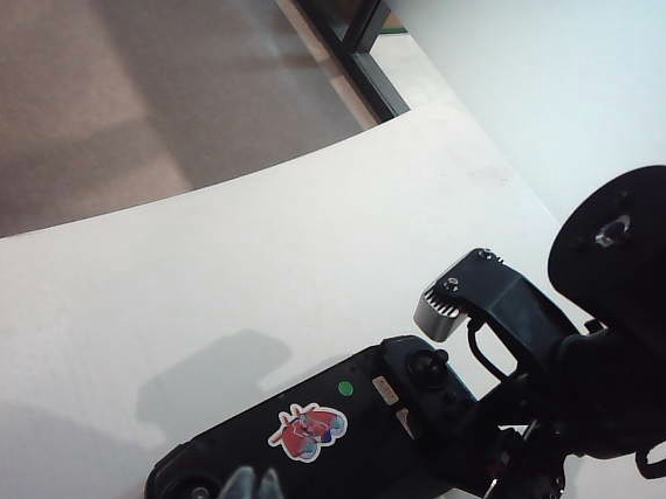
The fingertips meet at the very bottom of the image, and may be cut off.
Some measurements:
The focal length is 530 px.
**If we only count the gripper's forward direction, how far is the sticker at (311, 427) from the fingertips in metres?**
Roughly 0.171 m.

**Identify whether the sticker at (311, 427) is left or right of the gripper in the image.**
Right.

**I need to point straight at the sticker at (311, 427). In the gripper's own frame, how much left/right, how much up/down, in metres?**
Right: 0.010 m, then down: 0.150 m.

